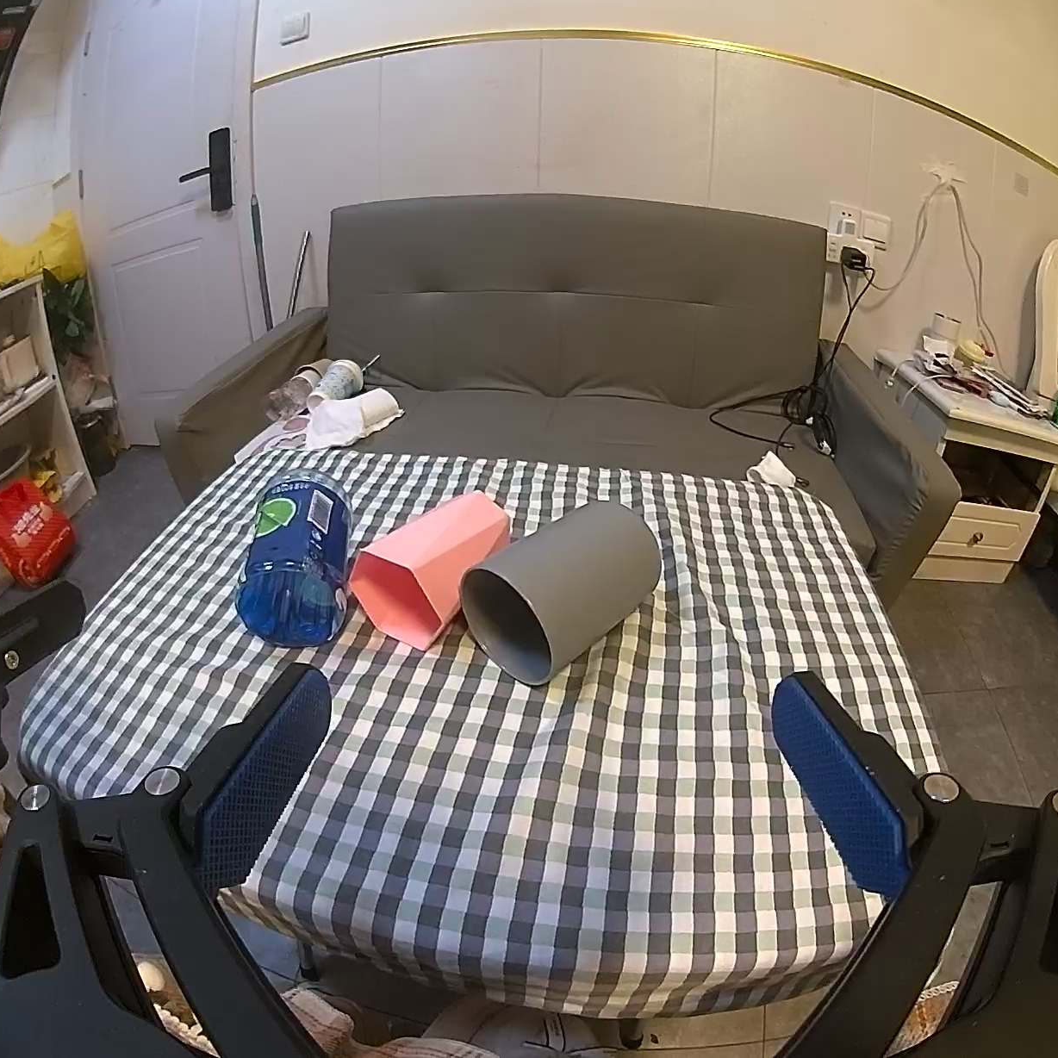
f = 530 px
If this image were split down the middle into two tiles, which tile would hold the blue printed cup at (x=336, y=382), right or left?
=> left
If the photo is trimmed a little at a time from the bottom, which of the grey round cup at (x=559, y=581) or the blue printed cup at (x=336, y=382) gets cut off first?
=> the grey round cup
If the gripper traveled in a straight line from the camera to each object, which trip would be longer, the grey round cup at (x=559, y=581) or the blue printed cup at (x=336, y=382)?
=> the blue printed cup
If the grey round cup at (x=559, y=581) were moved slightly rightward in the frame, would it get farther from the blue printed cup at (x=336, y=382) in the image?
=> yes
